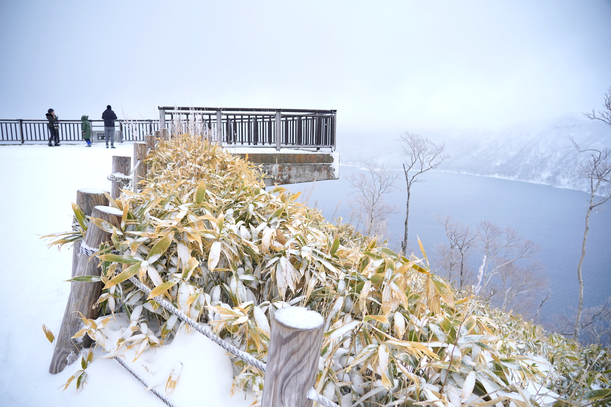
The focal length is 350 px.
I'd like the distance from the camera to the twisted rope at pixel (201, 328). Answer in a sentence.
The twisted rope at pixel (201, 328) lies at roughly 2.08m from the camera.
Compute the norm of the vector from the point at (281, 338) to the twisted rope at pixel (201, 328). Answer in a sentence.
Measured point to point, the point at (281, 338) and the twisted rope at pixel (201, 328) are 0.64m apart.
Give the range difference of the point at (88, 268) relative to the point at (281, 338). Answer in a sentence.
From the camera, the point at (88, 268) is more distant than the point at (281, 338) by 0.81m.
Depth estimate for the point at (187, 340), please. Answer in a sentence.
The range from the camera to the point at (187, 340) is 2.46m.
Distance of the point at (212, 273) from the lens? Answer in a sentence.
The range from the camera to the point at (212, 273) is 2.67m.
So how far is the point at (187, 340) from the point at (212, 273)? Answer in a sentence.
From the point at (187, 340) to the point at (212, 273) it is 0.49m.
